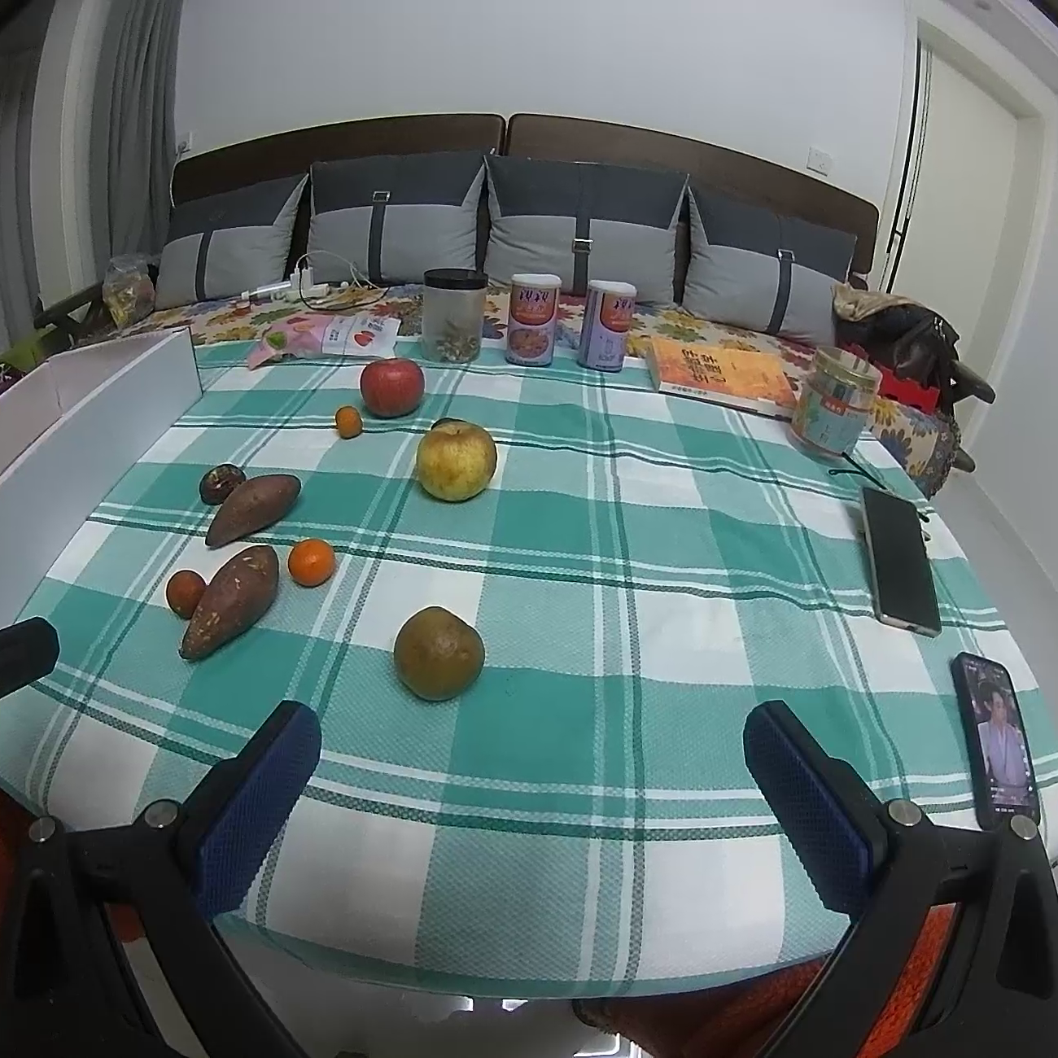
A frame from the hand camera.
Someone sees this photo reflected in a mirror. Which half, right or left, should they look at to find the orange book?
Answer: left
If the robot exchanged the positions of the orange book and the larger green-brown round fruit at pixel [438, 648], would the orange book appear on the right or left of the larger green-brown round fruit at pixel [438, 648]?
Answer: left
